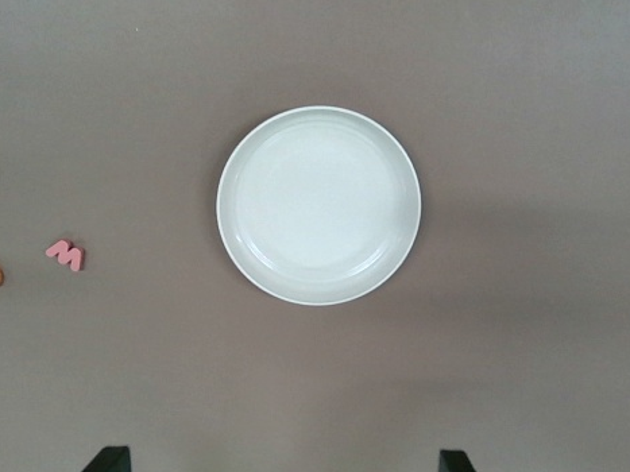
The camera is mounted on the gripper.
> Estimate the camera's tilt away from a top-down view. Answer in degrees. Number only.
18
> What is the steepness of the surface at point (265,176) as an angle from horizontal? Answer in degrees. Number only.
4
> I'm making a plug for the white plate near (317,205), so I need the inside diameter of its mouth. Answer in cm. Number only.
19
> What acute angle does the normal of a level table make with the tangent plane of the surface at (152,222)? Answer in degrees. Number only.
90
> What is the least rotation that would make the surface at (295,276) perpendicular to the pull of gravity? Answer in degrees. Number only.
20
